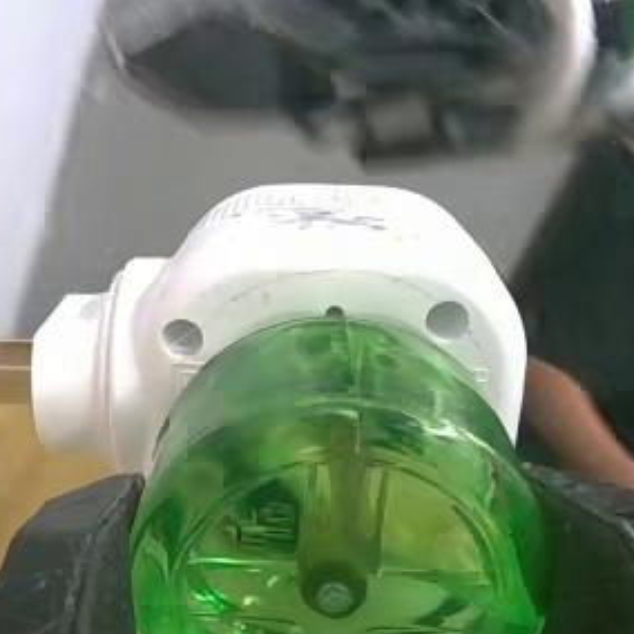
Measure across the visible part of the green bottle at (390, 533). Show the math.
Actual size ≈ 4.0 cm
Edges: (135, 533), (541, 533)
Size in pixels = 541 − 135 = 406 px
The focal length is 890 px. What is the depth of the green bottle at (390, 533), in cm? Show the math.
Distance = focal length × actual size / size in pixels = 890 × 4.0 / 406 = 8.8 cm
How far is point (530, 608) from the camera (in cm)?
8.7
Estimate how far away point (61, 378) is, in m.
0.120
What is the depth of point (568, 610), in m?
0.085
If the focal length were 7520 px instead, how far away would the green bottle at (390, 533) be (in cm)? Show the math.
Distance = focal length × actual size / size in pixels = 7520 × 4.0 / 406 = 74.1 cm
